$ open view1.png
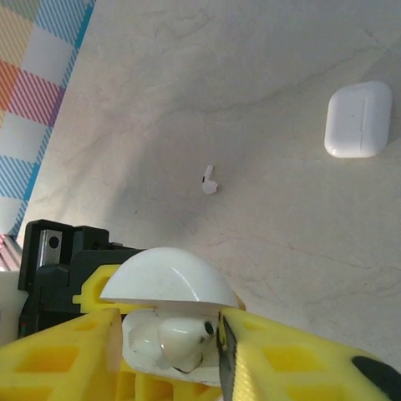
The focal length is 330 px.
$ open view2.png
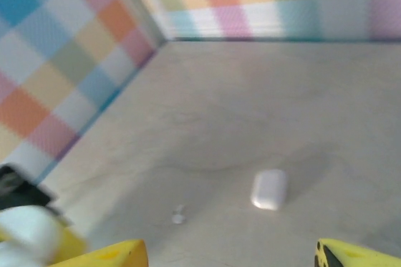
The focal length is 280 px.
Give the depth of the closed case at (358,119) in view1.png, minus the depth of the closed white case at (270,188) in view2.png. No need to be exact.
-0.14 m
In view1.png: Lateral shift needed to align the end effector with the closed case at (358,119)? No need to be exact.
right 0.15 m
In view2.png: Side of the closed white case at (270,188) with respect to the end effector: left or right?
right
